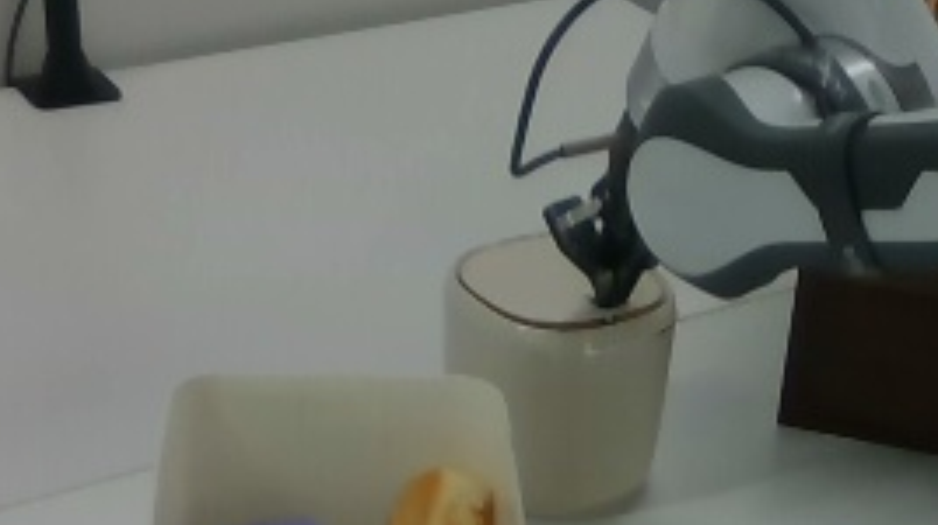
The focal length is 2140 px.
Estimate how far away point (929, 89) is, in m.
0.979
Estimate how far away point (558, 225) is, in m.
1.178
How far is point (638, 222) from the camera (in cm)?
97.5
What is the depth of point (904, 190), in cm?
85.8
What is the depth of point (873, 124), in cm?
87.4
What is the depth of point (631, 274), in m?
1.260
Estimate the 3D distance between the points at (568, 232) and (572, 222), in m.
0.006
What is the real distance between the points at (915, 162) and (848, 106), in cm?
11.7
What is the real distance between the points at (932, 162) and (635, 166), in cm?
16.9
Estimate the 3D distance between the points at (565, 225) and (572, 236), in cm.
0.7
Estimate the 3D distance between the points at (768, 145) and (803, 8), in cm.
11.5
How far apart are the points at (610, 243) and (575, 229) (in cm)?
5.7
